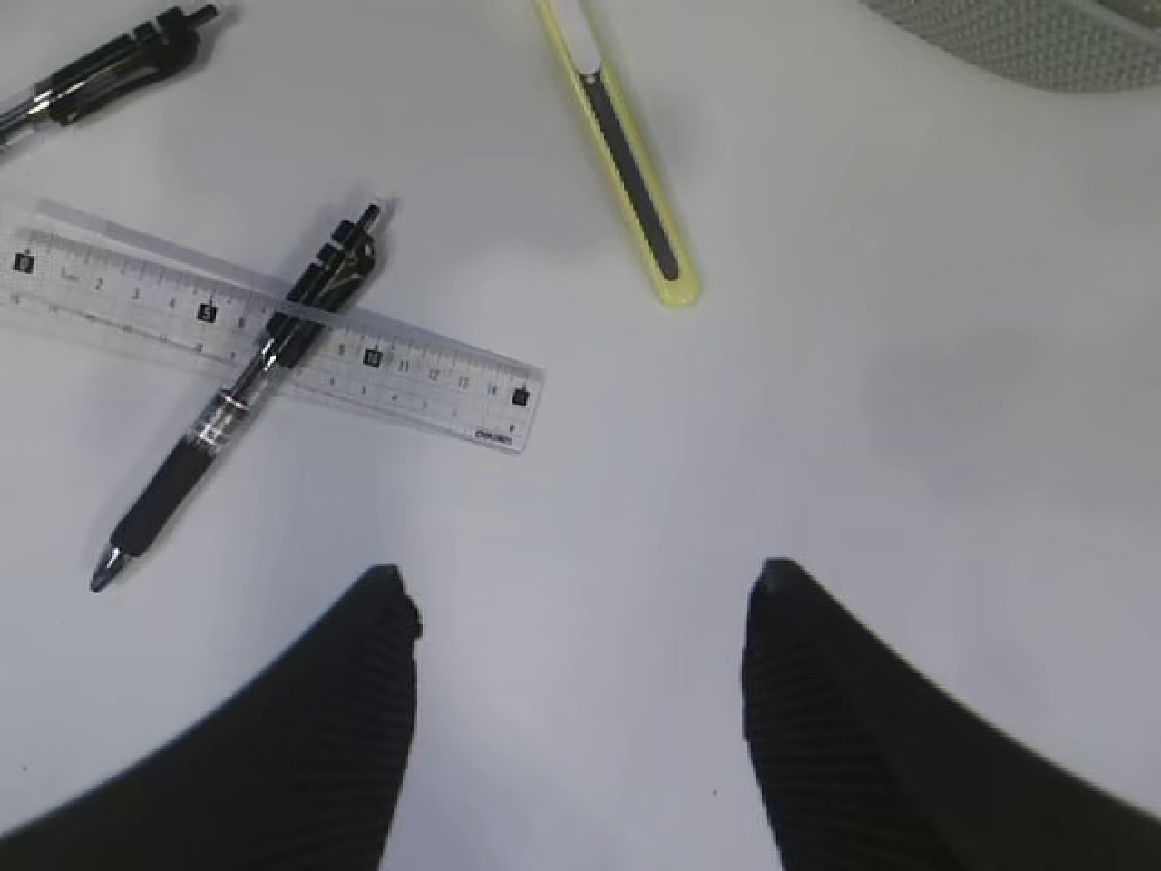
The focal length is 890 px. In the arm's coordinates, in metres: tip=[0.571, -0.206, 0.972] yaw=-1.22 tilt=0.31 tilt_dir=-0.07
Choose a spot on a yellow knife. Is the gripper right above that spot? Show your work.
Yellow knife: pixel (626, 164)
Going straight down, the gripper lands at: (497, 400)
Offset right in the image ≈ 0.043 m
Offset up in the image ≈ 0.078 m
Image right, in the arm's axes = (cos(yaw), sin(yaw)) = (cos(-1.22), sin(-1.22)) = (0.344, -0.939)
Image up, in the arm's axes = (-sin(yaw), cos(yaw)) = (0.939, 0.344)
Move = offset right · image right + offset up · image up = 0.043 · (0.344, -0.939) + 0.078 · (0.939, 0.344) = (0.088, -0.014) m
Goal = tip + move = (0.571, -0.206) + (0.088, -0.014) = (0.659, -0.220) m
Length of the move = √(0.088² + (-0.014)²) = 0.089 m
Lined up (within 0.02 m)? 0.089 ≥ 0.02, so no
